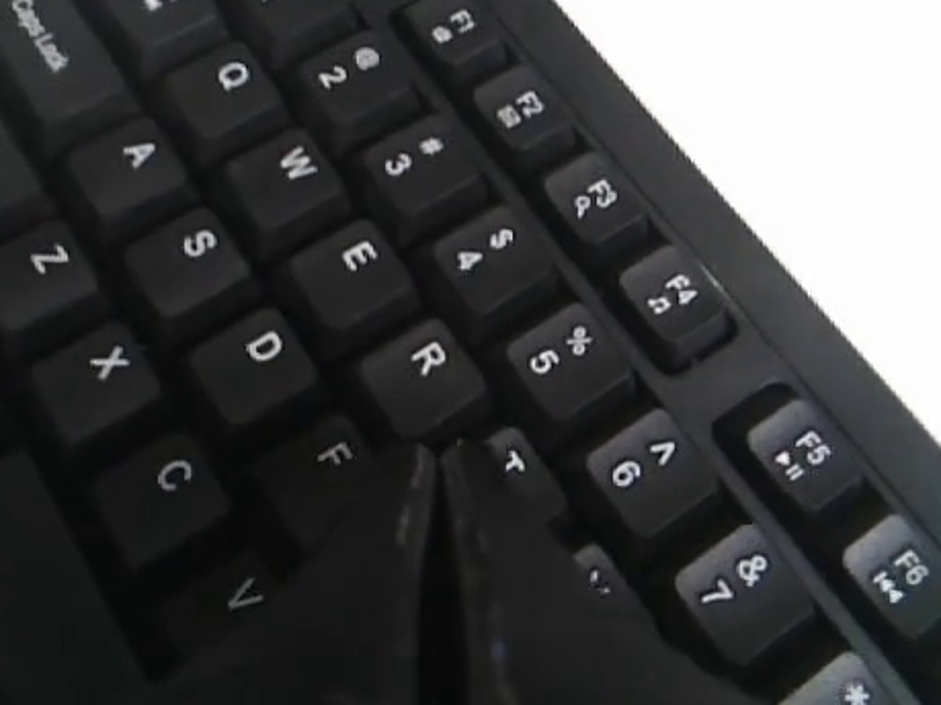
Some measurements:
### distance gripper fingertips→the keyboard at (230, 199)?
About 2.5 inches straight-line.

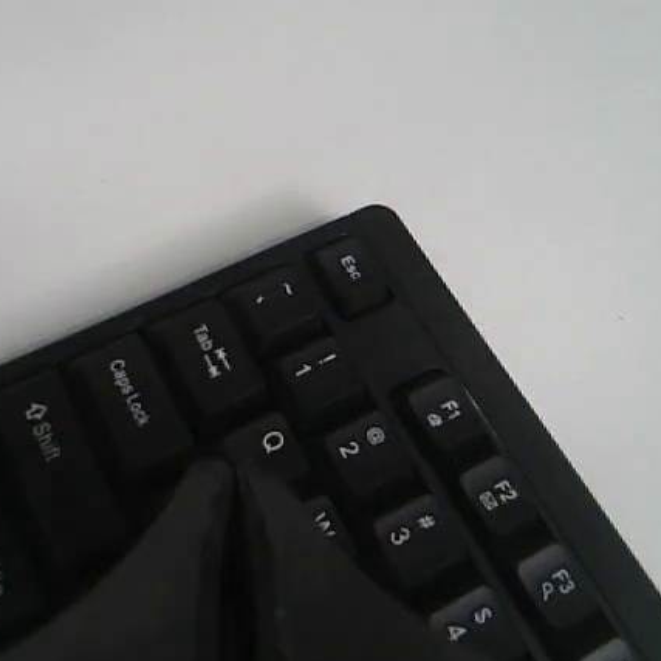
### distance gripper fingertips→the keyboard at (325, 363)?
About 2.2 inches straight-line.

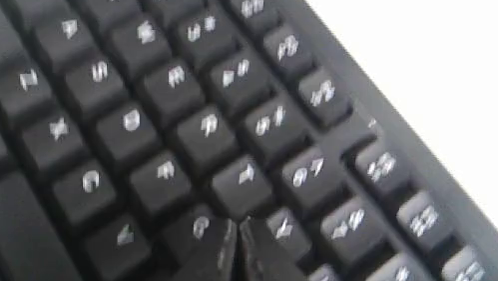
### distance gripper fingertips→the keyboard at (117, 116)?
About 2.4 inches straight-line.

